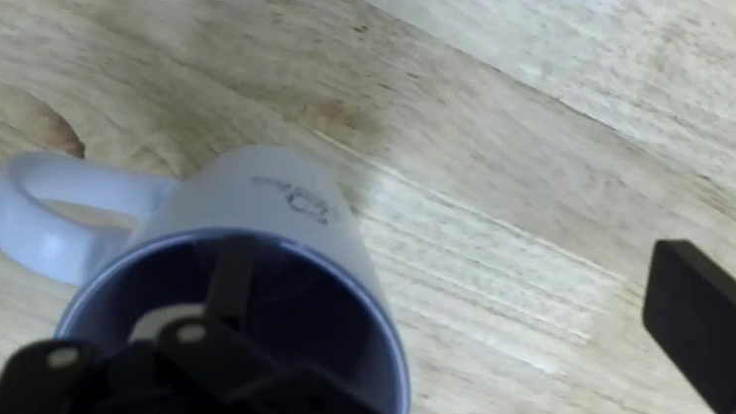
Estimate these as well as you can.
How far is the spot at (x=596, y=352) from me, looking through this camera?
a: 31.7 cm
b: 16.2 cm
a
Quick one: the spot at (x=159, y=350) or the spot at (x=451, y=134), which is farther out from the camera?
a: the spot at (x=159, y=350)
b: the spot at (x=451, y=134)
b
How far off is the spot at (x=68, y=273) from whoever took this picture?
a: 9.3 cm
b: 17.9 cm
b
